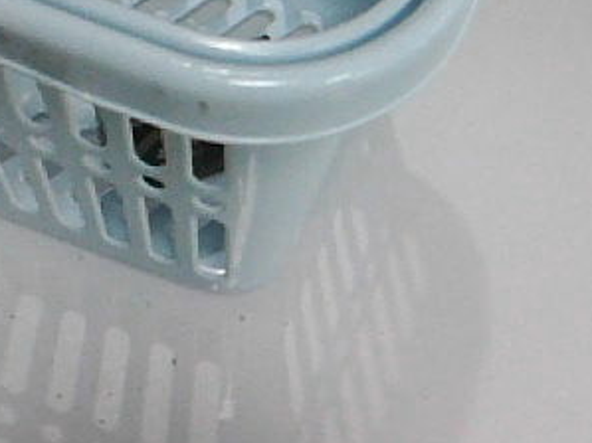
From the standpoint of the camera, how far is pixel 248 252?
348 millimetres

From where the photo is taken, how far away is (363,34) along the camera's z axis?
0.748 ft

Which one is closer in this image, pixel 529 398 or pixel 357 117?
pixel 357 117

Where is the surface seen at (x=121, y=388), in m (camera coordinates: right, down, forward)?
(-0.068, 0.065, 0.372)

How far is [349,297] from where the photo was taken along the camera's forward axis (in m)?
0.401

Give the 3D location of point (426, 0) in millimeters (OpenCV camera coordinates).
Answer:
(31, -52, 237)

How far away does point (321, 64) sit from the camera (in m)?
0.222

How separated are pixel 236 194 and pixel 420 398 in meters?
0.131

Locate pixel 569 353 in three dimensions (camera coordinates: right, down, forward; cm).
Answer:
(11.1, 5.4, 39.9)

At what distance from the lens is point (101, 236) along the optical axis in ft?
1.228

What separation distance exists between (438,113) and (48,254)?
18.6 centimetres

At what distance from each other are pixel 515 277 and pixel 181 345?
0.143 m

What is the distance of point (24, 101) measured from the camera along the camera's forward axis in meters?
0.302

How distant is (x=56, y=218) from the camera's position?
374mm

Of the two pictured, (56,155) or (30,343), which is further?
(30,343)

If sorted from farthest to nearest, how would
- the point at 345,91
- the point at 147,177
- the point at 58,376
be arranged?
1. the point at 58,376
2. the point at 147,177
3. the point at 345,91

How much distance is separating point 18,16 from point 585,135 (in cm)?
30.2

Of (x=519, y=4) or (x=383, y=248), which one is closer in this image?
(x=383, y=248)

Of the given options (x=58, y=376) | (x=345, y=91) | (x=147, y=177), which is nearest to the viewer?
(x=345, y=91)

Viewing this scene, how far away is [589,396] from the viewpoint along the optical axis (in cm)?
39.1

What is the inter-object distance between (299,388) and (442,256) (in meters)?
0.087

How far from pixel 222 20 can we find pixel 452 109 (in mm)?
114

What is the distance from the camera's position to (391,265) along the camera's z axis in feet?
1.348
